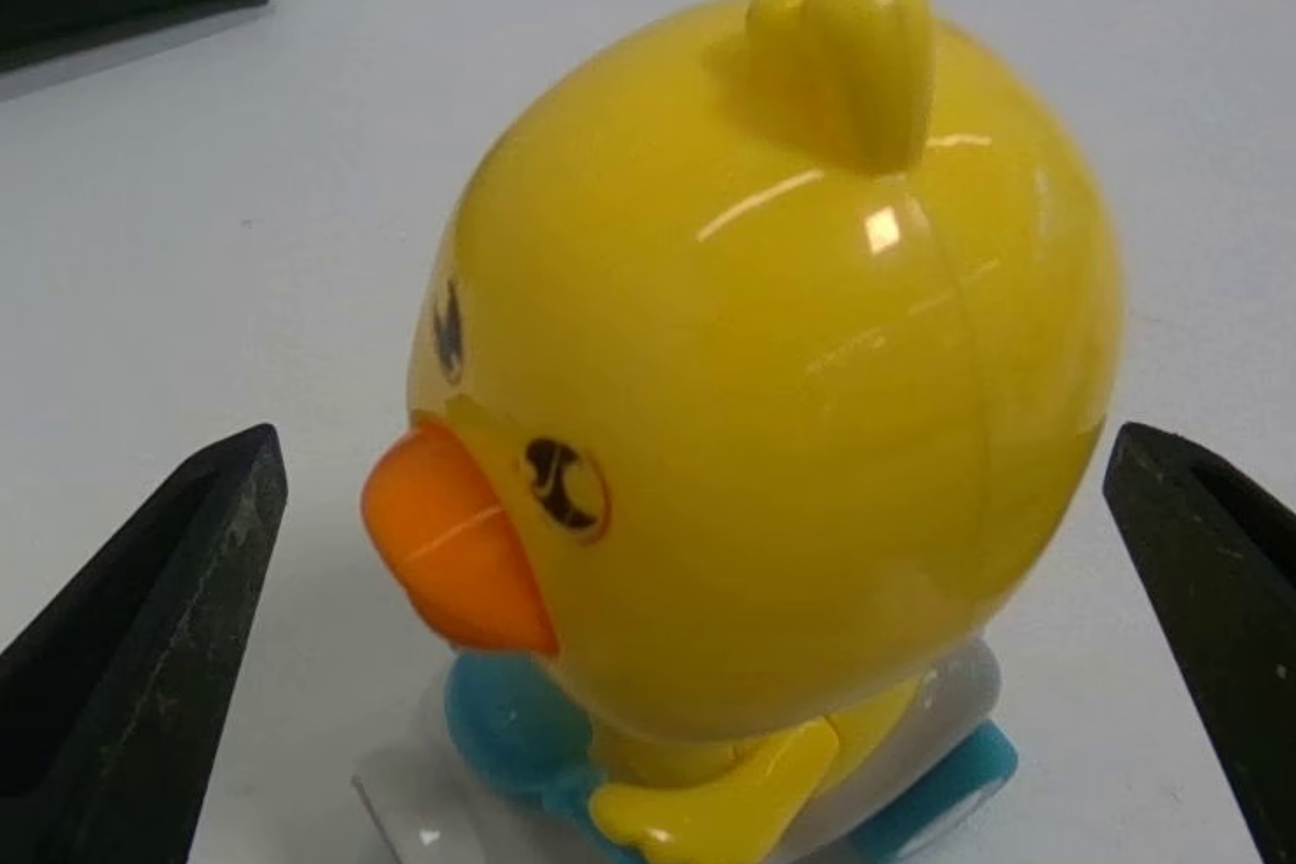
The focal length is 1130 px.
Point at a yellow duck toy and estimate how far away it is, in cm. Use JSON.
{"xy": [767, 337], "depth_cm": 7.0}
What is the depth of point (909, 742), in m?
0.137
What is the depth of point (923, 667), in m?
0.086
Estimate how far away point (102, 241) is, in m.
0.236
